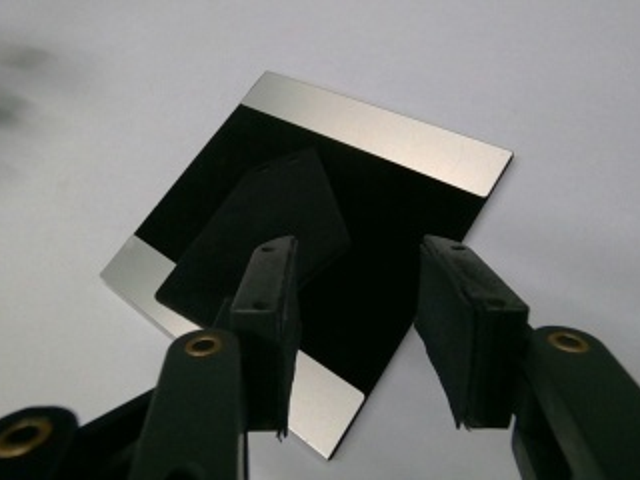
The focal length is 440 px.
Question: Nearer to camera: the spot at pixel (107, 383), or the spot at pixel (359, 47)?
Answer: spot at pixel (107, 383)

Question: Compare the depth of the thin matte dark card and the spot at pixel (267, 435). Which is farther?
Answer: thin matte dark card

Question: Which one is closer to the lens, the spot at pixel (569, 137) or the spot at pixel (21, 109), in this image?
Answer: spot at pixel (569, 137)

